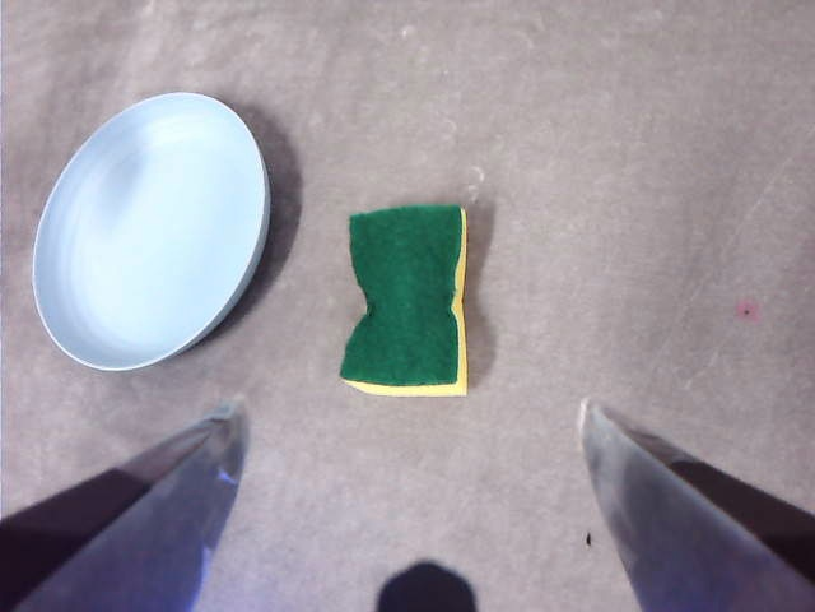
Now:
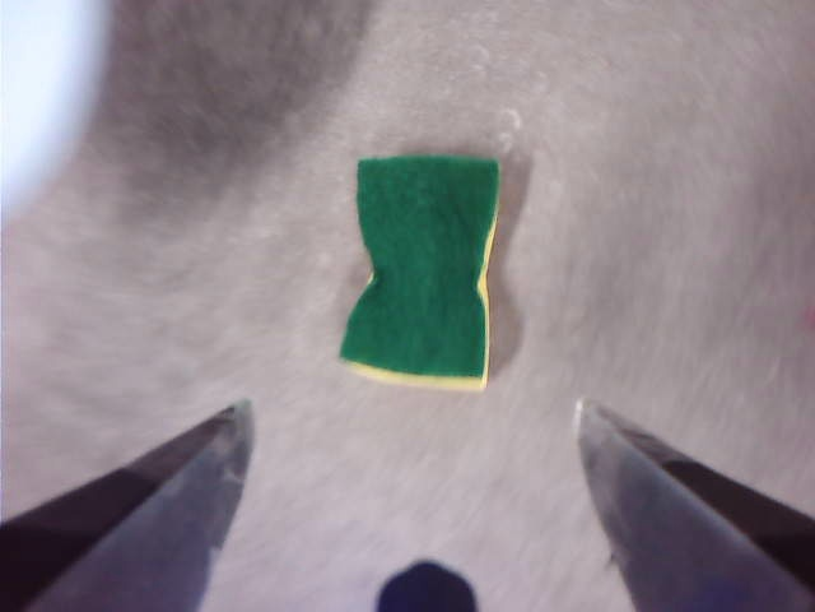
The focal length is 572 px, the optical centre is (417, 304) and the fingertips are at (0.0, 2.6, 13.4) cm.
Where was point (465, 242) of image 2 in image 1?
[438, 273]
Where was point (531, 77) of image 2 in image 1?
[490, 139]
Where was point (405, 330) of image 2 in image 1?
[391, 348]
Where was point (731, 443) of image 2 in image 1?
[683, 425]
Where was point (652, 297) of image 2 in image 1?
[602, 307]
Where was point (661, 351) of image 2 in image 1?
[614, 351]
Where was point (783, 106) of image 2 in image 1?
[700, 141]
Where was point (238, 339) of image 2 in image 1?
[263, 375]
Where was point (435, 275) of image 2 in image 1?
[413, 300]
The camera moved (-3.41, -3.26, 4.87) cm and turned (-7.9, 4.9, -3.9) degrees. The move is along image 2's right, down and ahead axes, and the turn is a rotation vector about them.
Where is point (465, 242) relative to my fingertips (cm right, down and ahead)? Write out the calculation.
Same point in image 1: (438, 273)
Lens distortion: small
With the camera's turn undone = (438, 273) rotated by (7.9, -4.9, 3.9) degrees = (394, 193)
Disparity in x = 394 - 465 = -71 px
Pixels from centre = 394 - 417 = -23 px
Depth = (focal length * move right - pixels from centre * move ahead) / disparity = (572 * (-3.41) - (-23) * 4.87) / (-71) = (-1950.52 - (-112.01)) / (-71) = -1838.51 / (-71) = 25.9 cm
Right of the camera = (x - centre x) * depth / focal length = (465 - 417) * 25.9 / 572 = 2.2 cm
Down from the camera = (y - centre y) * depth / focal length = (242 - 304) * 25.9 / 572 = -2.8 cm
Offset = (right, down, depth) - fingertips = (2.2, -2.8, 25.9) - (0.0, 2.6, 13.4) = (2.2, -5.4, 12.5) cm
Between the fingers? no
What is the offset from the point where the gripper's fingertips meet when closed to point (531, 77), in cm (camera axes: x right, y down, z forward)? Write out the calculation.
Same point in image 1: (490, 139)
Lens distortion: small
With the camera's turn undone = (490, 139) rotated by (7.9, -4.9, 3.9) degrees = (457, 55)
Disparity in x = 457 - 531 = -74 px
Pixels from centre = 457 - 417 = 40 px
Depth = (focal length * move right - pixels from centre * move ahead) / disparity = (572 * (-3.41) - 40 * 4.87) / (-74) = (-1950.52 - 194.8) / (-74) = -2145.32 / (-74) = 29.0 cm
Right of the camera = (x - centre x) * depth / focal length = (531 - 417) * 29.0 / 572 = 5.8 cm
Down from the camera = (y - centre y) * depth / focal length = (77 - 304) * 29.0 / 572 = -11.5 cm
Offset = (right, down, depth) - fingertips = (5.8, -11.5, 29.0) - (0.0, 2.6, 13.4) = (5.8, -14.1, 15.6) cm
Between the fingers? no
